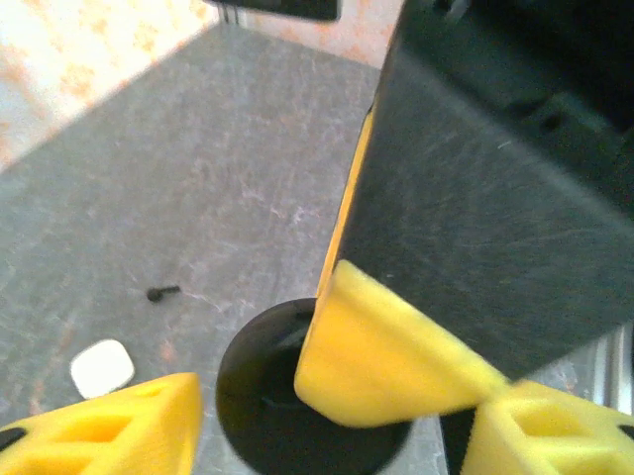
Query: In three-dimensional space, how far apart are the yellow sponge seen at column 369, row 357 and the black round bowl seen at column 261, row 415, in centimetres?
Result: approx 3.7 cm
